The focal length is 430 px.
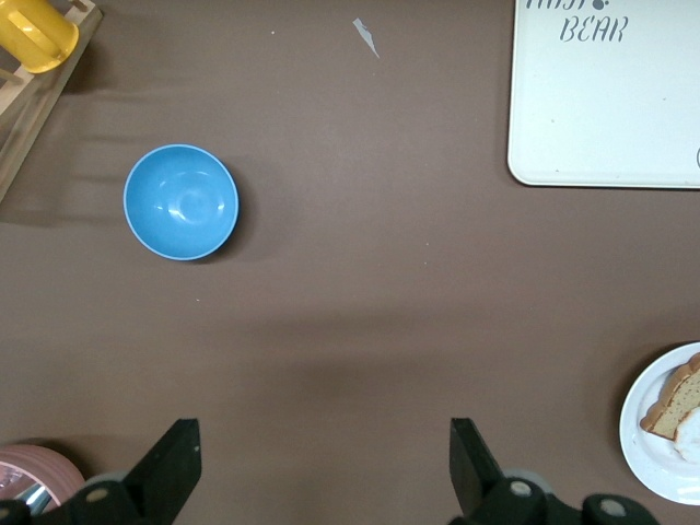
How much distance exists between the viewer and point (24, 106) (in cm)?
52.1

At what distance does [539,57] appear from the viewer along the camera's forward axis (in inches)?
20.58

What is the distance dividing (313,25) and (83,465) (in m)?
0.671

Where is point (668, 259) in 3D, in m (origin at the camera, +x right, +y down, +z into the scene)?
(0.416, -0.010, 0.553)

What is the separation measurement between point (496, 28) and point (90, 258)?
1.960 feet

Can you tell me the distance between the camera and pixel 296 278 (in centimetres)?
55.8

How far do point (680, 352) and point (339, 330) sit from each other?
17.50 inches

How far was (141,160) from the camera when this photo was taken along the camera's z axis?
0.504m

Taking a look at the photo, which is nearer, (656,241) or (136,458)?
(656,241)

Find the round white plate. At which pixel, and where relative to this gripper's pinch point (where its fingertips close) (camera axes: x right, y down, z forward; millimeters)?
(640, 439), offset (401, 172, 407)

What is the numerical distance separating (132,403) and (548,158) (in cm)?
64.5

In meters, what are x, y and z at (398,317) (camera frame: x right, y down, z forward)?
(0.060, 0.067, 0.564)

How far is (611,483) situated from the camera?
59.3 cm

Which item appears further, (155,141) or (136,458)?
(136,458)

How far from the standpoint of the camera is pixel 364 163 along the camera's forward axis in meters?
0.540

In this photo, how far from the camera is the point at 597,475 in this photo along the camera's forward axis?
59.1 centimetres

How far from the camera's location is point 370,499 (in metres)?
0.596
